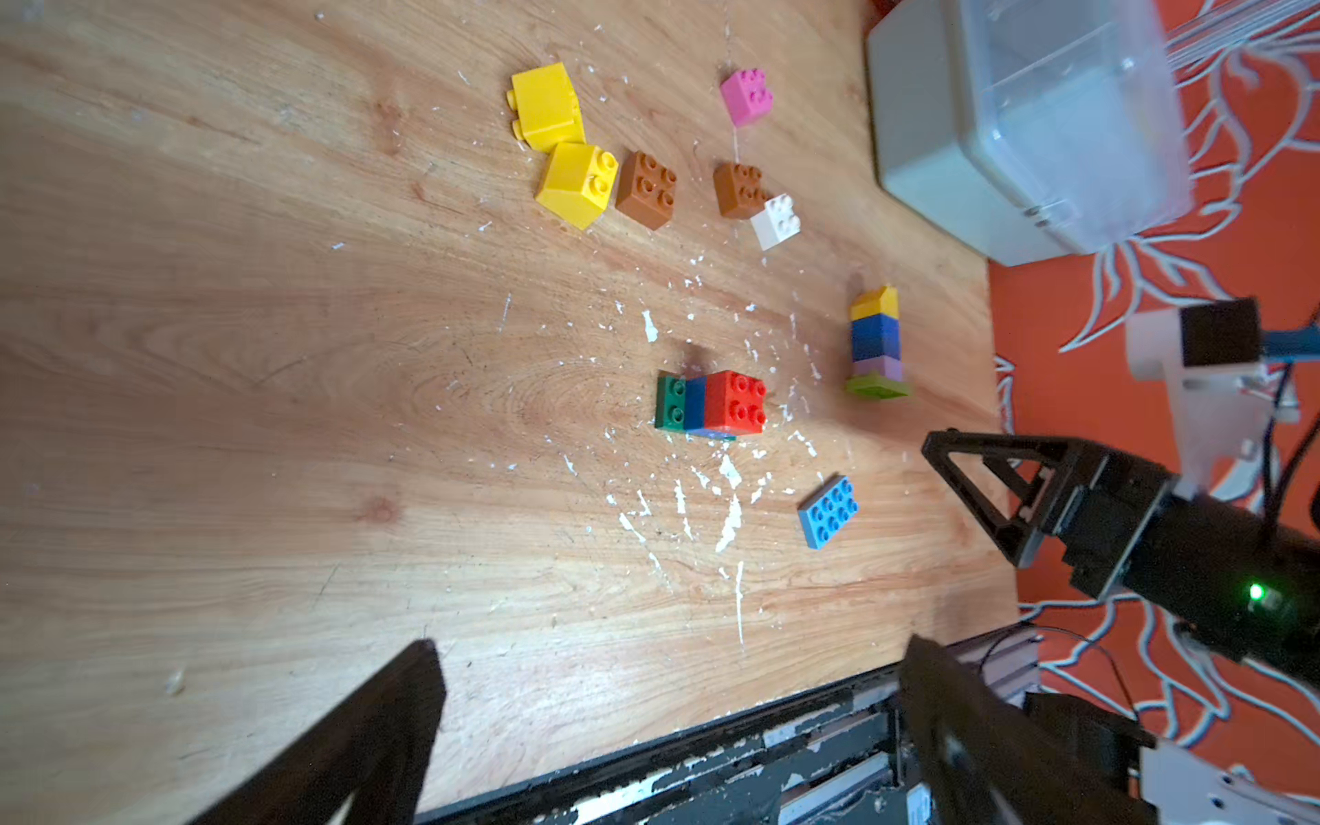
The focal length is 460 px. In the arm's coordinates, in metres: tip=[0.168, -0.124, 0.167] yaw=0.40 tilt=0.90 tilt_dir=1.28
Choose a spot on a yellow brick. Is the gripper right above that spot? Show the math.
Yellow brick: pixel (575, 187)
Where the gripper would land: (456, 566)
Error right in the picture ≈ 0.039 m
Error up in the picture ≈ 0.183 m
Picture right, in the arm's axes = (cos(yaw), sin(yaw)) = (cos(0.40), sin(0.40)) = (0.921, 0.389)
Picture up, in the arm's axes = (-sin(yaw), cos(yaw)) = (-0.389, 0.921)
Move = error right * picture right + error up * picture up = 0.039 * (0.921, 0.389) + 0.183 * (-0.389, 0.921) = (-0.035, 0.184) m
Target = tip + move = (0.168, -0.124) + (-0.035, 0.184) = (0.133, 0.060) m
Distance to move = sqrt((-0.035)^2 + 0.184^2) = 0.187 m
Lined up (within 0.02 m)? 0.187 >= 0.02, so no
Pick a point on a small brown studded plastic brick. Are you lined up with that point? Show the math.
Small brown studded plastic brick: pixel (648, 181)
Where the gripper would land: (456, 566)
Error right in the picture ≈ 0.089 m
Error up in the picture ≈ 0.207 m
Picture right, in the arm's axes = (cos(yaw), sin(yaw)) = (cos(0.40), sin(0.40)) = (0.921, 0.389)
Picture up, in the arm's axes = (-sin(yaw), cos(yaw)) = (-0.389, 0.921)
Move = error right * picture right + error up * picture up = 0.089 * (0.921, 0.389) + 0.207 * (-0.389, 0.921) = (0.001, 0.225) m
Target = tip + move = (0.168, -0.124) + (0.001, 0.225) = (0.169, 0.101) m
Distance to move = sqrt(0.001^2 + 0.225^2) = 0.225 m
Lined up (within 0.02 m)? 0.225 >= 0.02, so no
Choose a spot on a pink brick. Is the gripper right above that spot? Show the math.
Pink brick: pixel (749, 101)
Where the gripper would land: (456, 566)
Error right in the picture ≈ 0.187 m
Error up in the picture ≈ 0.314 m
Picture right, in the arm's axes = (cos(yaw), sin(yaw)) = (cos(0.40), sin(0.40)) = (0.921, 0.389)
Picture up, in the arm's axes = (-sin(yaw), cos(yaw)) = (-0.389, 0.921)
Move = error right * picture right + error up * picture up = 0.187 * (0.921, 0.389) + 0.314 * (-0.389, 0.921) = (0.050, 0.362) m
Target = tip + move = (0.168, -0.124) + (0.050, 0.362) = (0.218, 0.238) m
Distance to move = sqrt(0.050^2 + 0.362^2) = 0.365 m
Lined up (within 0.02 m)? 0.365 >= 0.02, so no
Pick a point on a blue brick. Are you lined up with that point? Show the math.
Blue brick: pixel (827, 511)
Where the gripper would land: (456, 566)
Error right in the picture ≈ 0.275 m
Error up in the picture ≈ 0.016 m
Picture right, in the arm's axes = (cos(yaw), sin(yaw)) = (cos(0.40), sin(0.40)) = (0.921, 0.389)
Picture up, in the arm's axes = (-sin(yaw), cos(yaw)) = (-0.389, 0.921)
Move = error right * picture right + error up * picture up = 0.275 * (0.921, 0.389) + 0.016 * (-0.389, 0.921) = (0.247, 0.122) m
Target = tip + move = (0.168, -0.124) + (0.247, 0.122) = (0.415, -0.002) m
Distance to move = sqrt(0.247^2 + 0.122^2) = 0.275 m
Lined up (within 0.02 m)? 0.275 >= 0.02, so no
